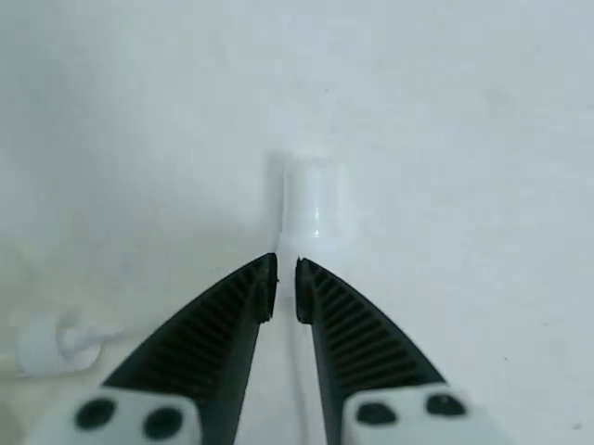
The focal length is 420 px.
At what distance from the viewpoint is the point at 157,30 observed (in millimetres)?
148

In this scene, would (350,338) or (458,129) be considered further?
(458,129)

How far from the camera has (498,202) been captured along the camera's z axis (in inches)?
5.85

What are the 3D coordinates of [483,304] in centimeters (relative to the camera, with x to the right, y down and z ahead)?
(6.5, 3.0, 15.3)

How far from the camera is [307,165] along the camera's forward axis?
0.150 m

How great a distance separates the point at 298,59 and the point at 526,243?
0.340 ft

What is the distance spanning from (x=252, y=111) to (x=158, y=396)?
0.102 m

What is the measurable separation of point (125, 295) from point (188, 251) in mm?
30

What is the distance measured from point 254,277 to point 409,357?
1.94 inches

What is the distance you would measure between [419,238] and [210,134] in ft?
0.276

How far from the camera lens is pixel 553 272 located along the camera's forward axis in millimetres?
150

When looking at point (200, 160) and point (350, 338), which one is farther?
point (200, 160)

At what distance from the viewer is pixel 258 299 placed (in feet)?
0.384

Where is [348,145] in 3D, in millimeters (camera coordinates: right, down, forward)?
(16, -28, 149)

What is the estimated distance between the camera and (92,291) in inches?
6.31

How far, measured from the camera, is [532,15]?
141 millimetres

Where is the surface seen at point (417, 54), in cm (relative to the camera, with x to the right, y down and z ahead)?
(3.9, -5.8, 14.5)

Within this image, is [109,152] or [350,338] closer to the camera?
[350,338]

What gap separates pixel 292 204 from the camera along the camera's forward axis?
15.1cm

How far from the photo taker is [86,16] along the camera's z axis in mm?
149

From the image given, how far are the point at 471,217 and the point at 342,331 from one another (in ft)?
0.247
